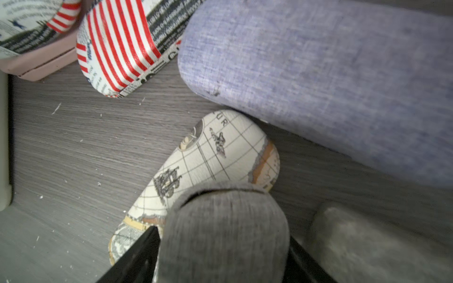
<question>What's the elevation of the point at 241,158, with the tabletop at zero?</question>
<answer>3.4 cm.</answer>
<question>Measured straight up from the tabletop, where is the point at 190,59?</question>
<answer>3.7 cm.</answer>
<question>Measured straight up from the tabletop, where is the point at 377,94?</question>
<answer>3.7 cm.</answer>
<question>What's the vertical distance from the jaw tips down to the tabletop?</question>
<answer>2.9 cm.</answer>
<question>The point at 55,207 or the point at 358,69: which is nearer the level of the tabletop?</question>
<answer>The point at 55,207.</answer>
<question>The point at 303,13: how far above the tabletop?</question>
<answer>3.4 cm.</answer>
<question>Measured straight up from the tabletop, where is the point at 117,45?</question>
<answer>3.5 cm.</answer>
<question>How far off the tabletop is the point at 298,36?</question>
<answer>3.7 cm.</answer>
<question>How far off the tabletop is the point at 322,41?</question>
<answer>3.7 cm.</answer>
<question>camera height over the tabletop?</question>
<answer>11.8 cm.</answer>
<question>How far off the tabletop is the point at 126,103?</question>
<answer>0.0 cm.</answer>
